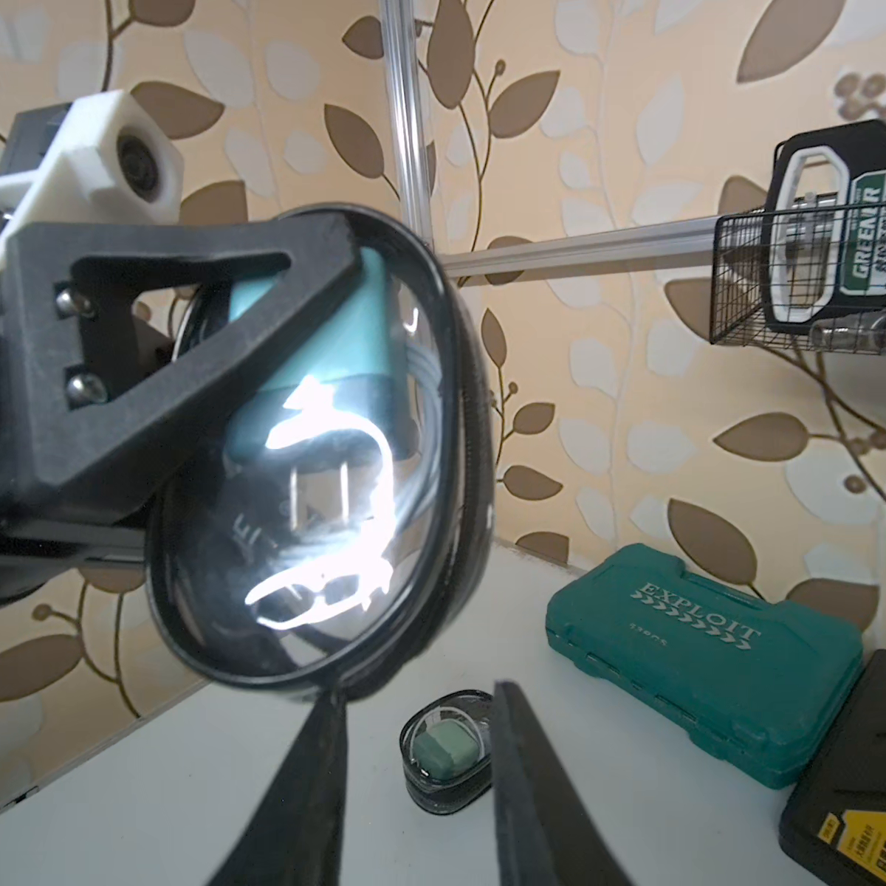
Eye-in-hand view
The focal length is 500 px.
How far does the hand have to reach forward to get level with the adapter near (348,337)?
About 1.9in.
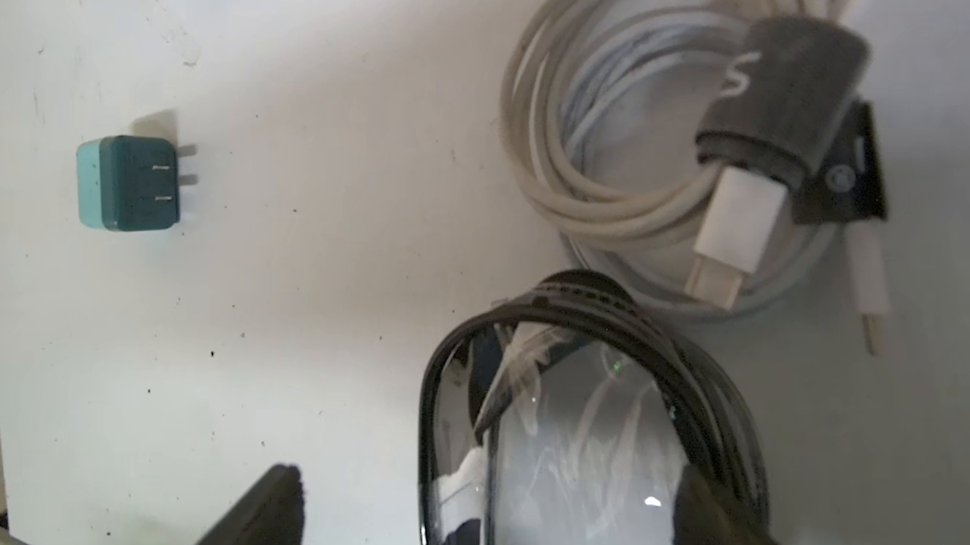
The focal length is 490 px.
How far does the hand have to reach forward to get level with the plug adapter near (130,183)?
About 5.5in.
